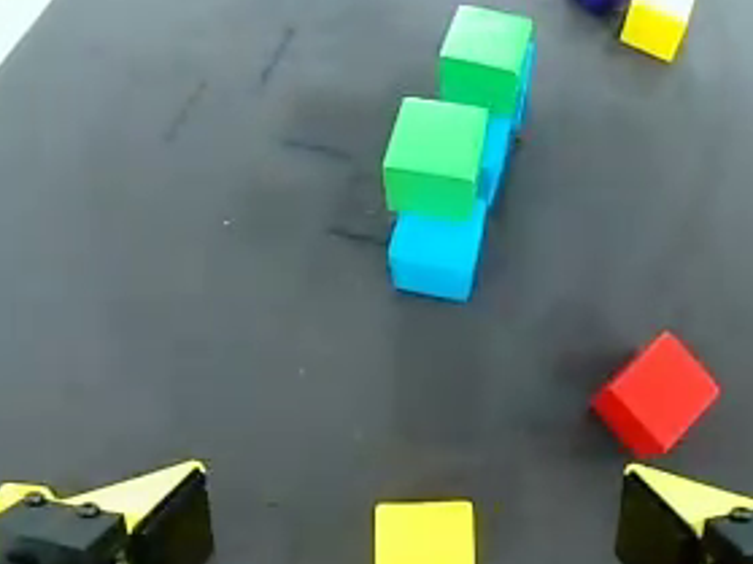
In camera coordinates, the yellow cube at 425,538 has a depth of 16.2 cm.
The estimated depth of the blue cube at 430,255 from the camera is 19.7 cm.
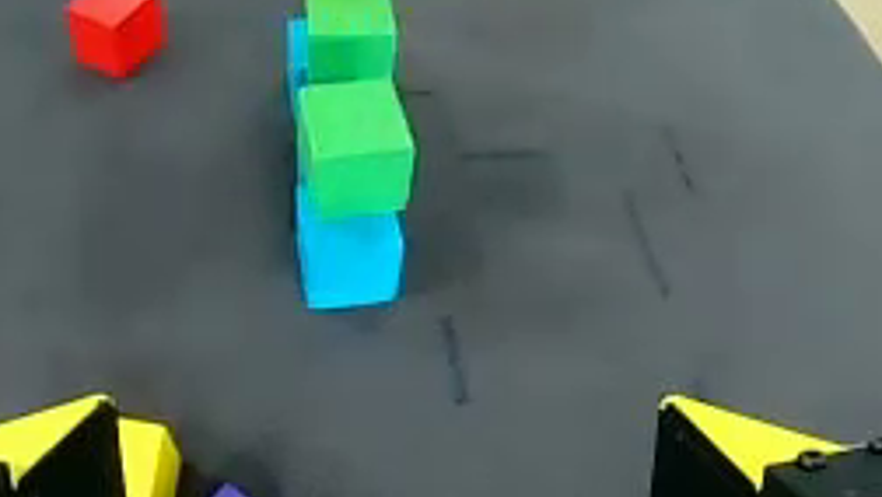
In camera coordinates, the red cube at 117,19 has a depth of 28.3 cm.
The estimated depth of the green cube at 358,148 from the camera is 21.1 cm.
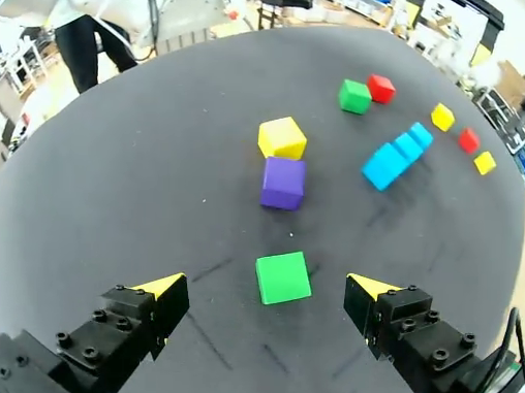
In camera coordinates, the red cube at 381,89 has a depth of 24.8 cm.
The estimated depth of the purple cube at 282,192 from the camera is 15.5 cm.
